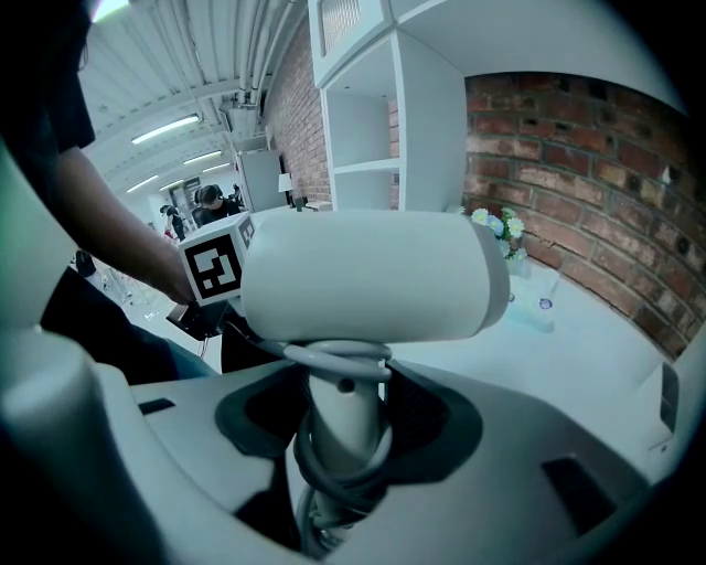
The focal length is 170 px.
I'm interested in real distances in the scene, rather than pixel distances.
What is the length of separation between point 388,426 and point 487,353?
0.241 metres

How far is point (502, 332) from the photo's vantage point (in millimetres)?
232

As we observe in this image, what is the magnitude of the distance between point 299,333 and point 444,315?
6.1 centimetres

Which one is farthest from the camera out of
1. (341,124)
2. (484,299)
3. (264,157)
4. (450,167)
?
(264,157)

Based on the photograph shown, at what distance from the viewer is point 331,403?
0.225 ft

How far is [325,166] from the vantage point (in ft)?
3.460

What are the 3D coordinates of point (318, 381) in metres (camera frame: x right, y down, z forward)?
(-0.016, 0.050, 0.072)

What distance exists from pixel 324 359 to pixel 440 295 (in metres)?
0.054

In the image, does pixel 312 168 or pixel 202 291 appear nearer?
pixel 202 291

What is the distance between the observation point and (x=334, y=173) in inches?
16.93

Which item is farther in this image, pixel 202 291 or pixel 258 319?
pixel 202 291

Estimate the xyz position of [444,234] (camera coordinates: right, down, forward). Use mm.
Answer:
(38, -18, 62)

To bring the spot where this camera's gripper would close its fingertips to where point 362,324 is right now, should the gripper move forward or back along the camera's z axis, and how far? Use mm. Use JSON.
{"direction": "back", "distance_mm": 41}

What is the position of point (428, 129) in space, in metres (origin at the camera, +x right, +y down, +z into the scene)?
(0.135, -0.261, 0.220)

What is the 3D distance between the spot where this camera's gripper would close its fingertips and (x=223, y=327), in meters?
0.158

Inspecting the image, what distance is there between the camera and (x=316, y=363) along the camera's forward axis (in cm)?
6.7

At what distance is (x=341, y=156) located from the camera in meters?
0.418

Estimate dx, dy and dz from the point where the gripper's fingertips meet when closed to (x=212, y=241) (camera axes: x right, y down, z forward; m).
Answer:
(-0.120, -0.086, 0.017)

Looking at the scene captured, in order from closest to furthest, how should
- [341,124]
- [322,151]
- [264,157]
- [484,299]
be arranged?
[484,299], [341,124], [322,151], [264,157]

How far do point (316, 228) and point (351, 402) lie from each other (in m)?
0.080

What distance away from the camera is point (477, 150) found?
323 millimetres

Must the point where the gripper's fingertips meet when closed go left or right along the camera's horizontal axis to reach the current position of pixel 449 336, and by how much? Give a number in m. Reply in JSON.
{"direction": "right", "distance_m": 0.051}

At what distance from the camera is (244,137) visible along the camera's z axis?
190.0 centimetres

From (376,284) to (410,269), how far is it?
14mm

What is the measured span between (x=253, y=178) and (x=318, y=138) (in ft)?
4.255

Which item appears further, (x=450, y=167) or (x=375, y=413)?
(x=450, y=167)

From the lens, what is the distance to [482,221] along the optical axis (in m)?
0.267
